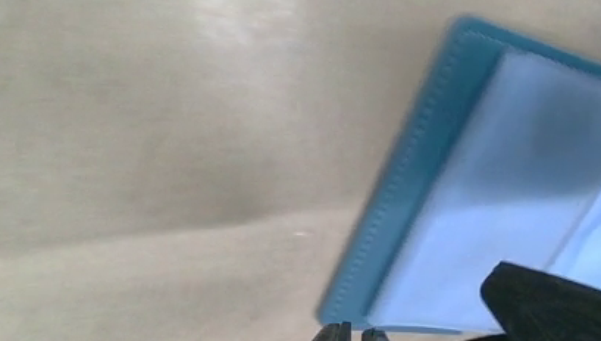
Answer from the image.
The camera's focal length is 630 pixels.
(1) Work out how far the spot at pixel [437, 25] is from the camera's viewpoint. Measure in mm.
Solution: The spot at pixel [437, 25] is at a depth of 155 mm.
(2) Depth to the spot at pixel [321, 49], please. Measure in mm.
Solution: The camera sees the spot at pixel [321, 49] at a depth of 148 mm.
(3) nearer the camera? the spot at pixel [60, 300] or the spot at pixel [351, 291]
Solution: Checking the spot at pixel [60, 300] against the spot at pixel [351, 291], the one with less depth is the spot at pixel [60, 300].
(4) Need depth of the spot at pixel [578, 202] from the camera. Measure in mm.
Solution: Relative to the camera, the spot at pixel [578, 202] sits at a depth of 197 mm.
